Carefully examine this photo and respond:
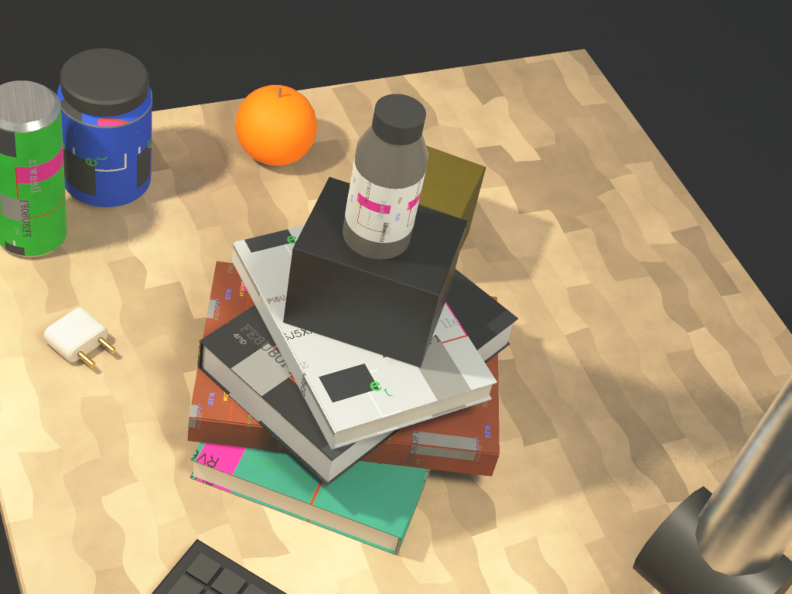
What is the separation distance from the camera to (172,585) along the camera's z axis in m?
0.84

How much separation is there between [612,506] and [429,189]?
0.27 m

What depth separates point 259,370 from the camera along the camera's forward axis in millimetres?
886

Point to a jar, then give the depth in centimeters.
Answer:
[106,127], 99.9 centimeters

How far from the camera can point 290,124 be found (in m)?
1.09

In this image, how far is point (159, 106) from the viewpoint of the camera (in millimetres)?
2287

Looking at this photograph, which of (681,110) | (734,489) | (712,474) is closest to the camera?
(734,489)

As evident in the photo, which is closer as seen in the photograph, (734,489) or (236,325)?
(734,489)

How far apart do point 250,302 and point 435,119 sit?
31.8cm

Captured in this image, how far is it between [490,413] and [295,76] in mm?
1555

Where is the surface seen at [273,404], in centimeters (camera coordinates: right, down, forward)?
(-7.9, 6.9, 86.9)

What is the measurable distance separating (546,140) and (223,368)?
0.44 metres

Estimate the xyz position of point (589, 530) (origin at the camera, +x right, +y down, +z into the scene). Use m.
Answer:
(0.134, 0.161, 0.933)

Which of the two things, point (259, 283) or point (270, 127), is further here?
point (270, 127)

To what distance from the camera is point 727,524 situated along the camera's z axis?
67.9 centimetres

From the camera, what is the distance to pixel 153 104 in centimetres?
228.8

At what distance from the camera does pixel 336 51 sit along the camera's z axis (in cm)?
245.4

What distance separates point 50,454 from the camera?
91.0cm

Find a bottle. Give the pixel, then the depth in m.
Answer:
(387,179), 0.790 m
